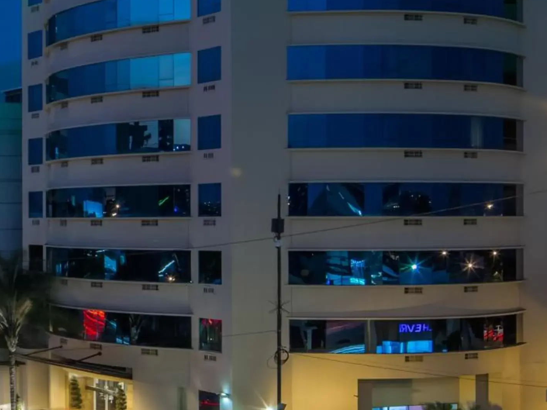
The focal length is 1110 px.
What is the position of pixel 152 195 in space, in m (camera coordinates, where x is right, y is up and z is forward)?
(-5.80, 0.48, 53.20)

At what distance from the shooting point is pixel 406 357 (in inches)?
1936

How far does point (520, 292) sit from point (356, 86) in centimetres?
1283

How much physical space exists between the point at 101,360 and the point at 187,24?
57.1 ft

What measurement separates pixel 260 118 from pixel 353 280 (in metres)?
8.27

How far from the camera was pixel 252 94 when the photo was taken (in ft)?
162

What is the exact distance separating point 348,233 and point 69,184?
16.6 metres

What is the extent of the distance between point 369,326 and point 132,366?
40.4 ft

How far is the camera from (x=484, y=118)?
51465 millimetres

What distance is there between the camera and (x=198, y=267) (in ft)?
167

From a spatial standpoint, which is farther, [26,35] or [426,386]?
[26,35]

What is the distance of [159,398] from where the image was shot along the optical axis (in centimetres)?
5280

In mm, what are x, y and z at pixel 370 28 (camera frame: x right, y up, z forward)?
(4349, 7881, 49627)

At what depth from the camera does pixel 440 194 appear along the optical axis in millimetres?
50378

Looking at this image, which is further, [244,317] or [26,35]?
[26,35]

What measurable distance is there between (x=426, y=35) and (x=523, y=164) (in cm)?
814

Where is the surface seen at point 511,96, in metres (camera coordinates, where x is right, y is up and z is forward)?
(11.23, 5.14, 52.65)

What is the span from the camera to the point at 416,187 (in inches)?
1971

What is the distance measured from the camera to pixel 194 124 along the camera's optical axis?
51.3m

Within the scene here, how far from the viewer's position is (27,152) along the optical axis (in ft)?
215
